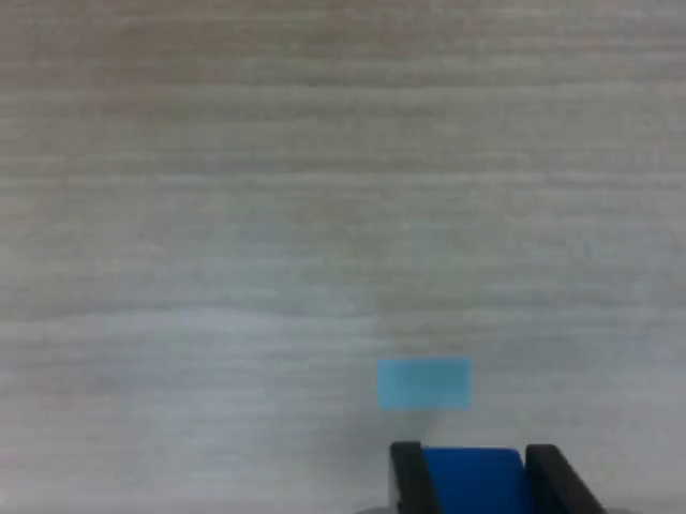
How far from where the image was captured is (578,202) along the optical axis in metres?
0.162

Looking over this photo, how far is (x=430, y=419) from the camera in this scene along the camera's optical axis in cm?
19.6

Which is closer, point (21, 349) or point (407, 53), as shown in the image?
point (407, 53)

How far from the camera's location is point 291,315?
0.583ft

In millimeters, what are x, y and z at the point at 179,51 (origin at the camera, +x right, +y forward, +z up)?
(-35, 143, 45)

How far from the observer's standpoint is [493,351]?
0.184 meters

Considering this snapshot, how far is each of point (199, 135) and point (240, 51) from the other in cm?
2.2

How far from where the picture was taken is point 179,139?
6.03 inches

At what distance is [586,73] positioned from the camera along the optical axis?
0.146 metres

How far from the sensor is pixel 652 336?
182mm

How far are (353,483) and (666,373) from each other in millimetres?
99

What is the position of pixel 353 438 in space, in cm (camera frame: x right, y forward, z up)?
(0.3, 20.0, -5.5)

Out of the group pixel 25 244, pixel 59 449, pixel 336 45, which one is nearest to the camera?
pixel 336 45

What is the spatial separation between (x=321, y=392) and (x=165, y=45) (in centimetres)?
10.3

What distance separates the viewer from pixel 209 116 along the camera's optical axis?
15.1 centimetres

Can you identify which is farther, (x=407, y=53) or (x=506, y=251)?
(x=506, y=251)

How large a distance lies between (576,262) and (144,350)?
11.9cm

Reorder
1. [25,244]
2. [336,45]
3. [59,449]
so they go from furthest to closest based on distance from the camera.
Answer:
[59,449] > [25,244] > [336,45]

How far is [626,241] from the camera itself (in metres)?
0.167

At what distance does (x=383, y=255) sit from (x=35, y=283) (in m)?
0.091

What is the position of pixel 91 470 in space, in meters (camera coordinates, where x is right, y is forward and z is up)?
(-0.078, 0.206, -0.066)

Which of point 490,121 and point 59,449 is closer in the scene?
point 490,121

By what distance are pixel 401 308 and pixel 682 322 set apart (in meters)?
0.076
